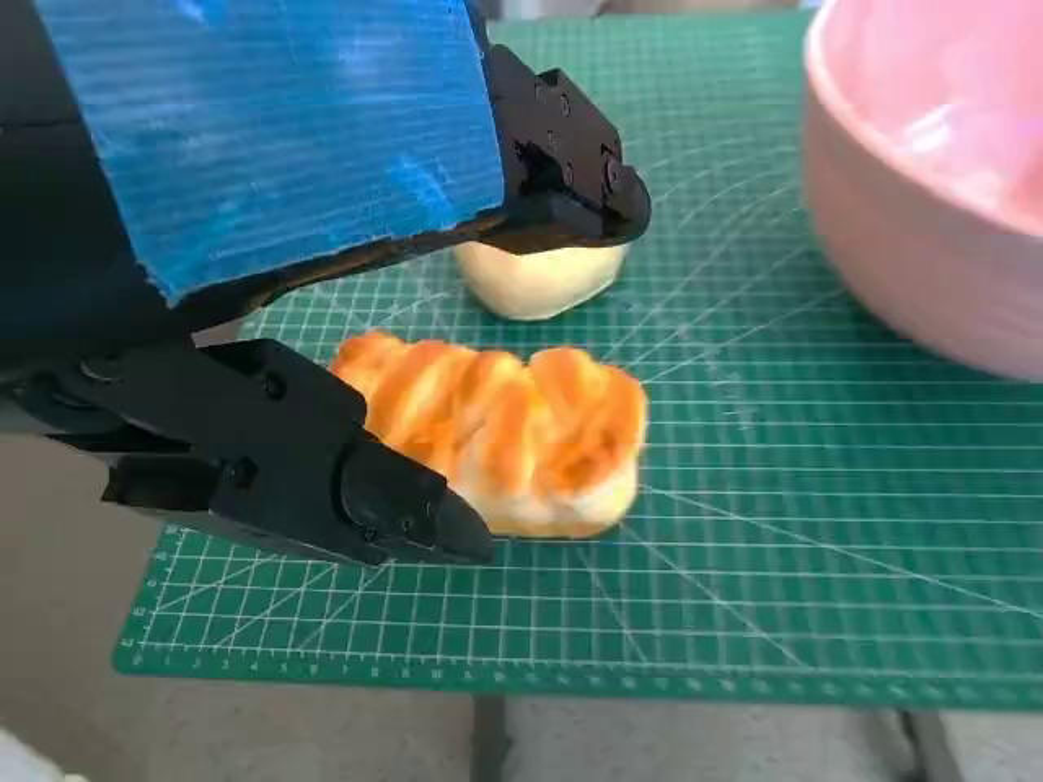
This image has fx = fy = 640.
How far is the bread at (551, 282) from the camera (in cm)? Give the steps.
True size ≈ 6.1 cm
Endpoints: (464, 281), (609, 284)
Size in the image = √((609 − 464)² + (284 − 281)²) = 145 px
Depth = focal length × true size / size in the image = 640 × 6.1 / 145 = 26.9 cm
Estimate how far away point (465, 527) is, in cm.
11.9
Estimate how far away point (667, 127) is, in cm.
35.4
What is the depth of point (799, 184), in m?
0.318
